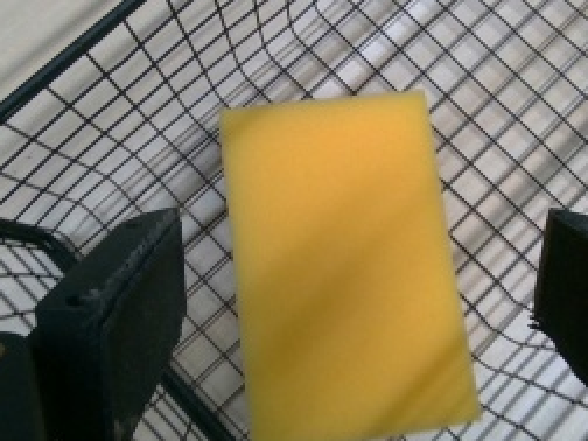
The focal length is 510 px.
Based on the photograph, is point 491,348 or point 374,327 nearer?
point 374,327

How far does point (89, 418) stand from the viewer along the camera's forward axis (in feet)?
0.222

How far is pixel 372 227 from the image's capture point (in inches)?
6.16

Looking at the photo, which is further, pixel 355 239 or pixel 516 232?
pixel 516 232

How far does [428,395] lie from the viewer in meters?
0.149

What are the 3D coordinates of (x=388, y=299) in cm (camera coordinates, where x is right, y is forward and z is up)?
(2.9, 15.3, -2.4)

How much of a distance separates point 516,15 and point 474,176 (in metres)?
0.070

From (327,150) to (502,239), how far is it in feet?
0.260

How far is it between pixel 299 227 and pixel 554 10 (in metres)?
0.142

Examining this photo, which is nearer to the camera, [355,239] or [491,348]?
[355,239]

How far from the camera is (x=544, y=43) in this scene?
0.645 ft

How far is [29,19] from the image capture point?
204 mm

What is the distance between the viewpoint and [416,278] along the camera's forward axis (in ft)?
0.505

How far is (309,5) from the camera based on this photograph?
19.5 cm

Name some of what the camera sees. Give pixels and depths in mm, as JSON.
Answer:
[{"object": "yellow sponge", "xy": [348, 269], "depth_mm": 155}]

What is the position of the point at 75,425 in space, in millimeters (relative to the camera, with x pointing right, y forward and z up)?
(-28, 68, -27)

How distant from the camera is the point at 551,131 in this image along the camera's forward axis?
0.630 ft

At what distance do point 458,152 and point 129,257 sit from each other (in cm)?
14.8
